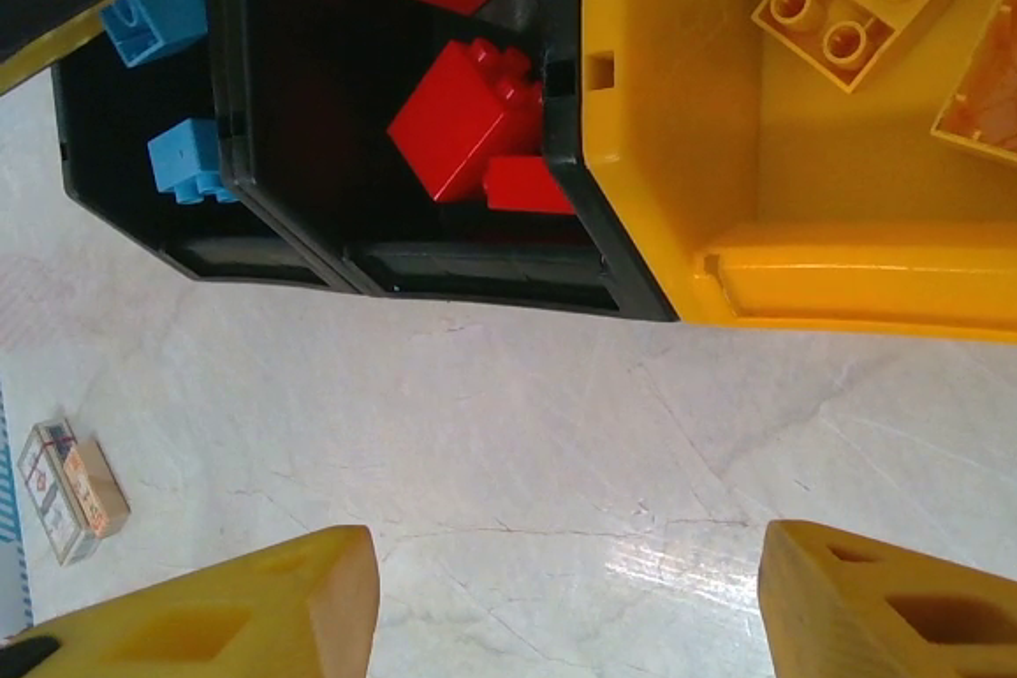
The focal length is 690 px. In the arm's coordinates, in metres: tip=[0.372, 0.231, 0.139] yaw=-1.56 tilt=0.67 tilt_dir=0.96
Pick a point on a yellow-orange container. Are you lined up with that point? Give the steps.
Yellow-orange container: at (669, 88)
Spot straight below the gripper: (803, 390)
Error right in the image: about -0.011 m
Error up in the image: about 0.074 m
Image right, in the arm's axes = (cos(yaw), sin(yaw)) = (cos(-1.56), sin(-1.56)) = (0.011, -1.000)
Image up, in the arm's axes = (-sin(yaw), cos(yaw)) = (1.000, 0.011)
Move = error right * image right + error up * image up = -0.011 * (0.011, -1.000) + 0.074 * (1.000, 0.011) = (0.074, 0.012) m
New position = tip + move = (0.372, 0.231) + (0.074, 0.012) = (0.446, 0.243) m
Length of the move = sqrt(0.074^2 + 0.012^2) = 0.075 m
Lined up (within 0.02 m)? 0.075 >= 0.02, so no
